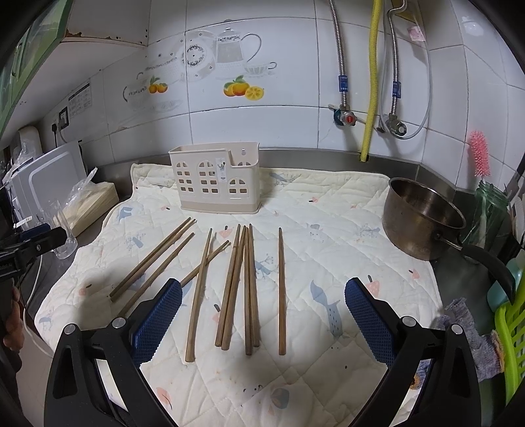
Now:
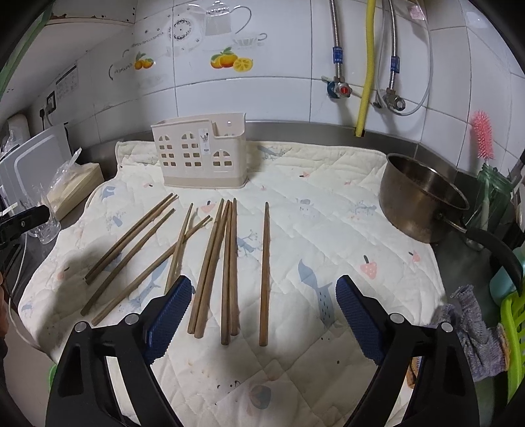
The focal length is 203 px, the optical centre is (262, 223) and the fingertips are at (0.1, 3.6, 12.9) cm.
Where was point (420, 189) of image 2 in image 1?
[419, 213]
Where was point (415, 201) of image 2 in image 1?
[415, 223]
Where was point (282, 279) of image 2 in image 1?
[297, 298]
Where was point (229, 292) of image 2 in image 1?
[251, 310]
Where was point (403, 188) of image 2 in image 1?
[404, 212]
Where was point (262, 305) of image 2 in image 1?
[280, 320]
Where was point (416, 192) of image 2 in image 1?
[416, 216]
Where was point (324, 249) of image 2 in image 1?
[333, 271]
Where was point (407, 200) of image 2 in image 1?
[407, 223]
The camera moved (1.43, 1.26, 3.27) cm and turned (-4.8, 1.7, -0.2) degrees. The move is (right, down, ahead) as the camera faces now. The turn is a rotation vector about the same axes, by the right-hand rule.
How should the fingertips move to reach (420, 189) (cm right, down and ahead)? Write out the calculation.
Match in image 1: (419, 213)
Lens distortion: too large to triangulate
Depth ≈ 22.2 cm
Right of the camera ≈ 22.7 cm
Down from the camera ≈ -4.9 cm
From the fingertips = (right, down, depth) - fingertips = (22.7, -4.9, 22.2) - (0.1, 3.6, 12.9) = (22.6, -8.5, 9.3) cm
Between the fingers? no
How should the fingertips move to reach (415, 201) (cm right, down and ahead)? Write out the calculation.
Match in image 1: (415, 223)
Lens distortion: too large to triangulate
Depth ≈ 23.7 cm
Right of the camera ≈ 23.0 cm
Down from the camera ≈ -3.3 cm
From the fingertips = (right, down, depth) - fingertips = (23.0, -3.3, 23.7) - (0.1, 3.6, 12.9) = (22.9, -6.9, 10.8) cm
Between the fingers? no
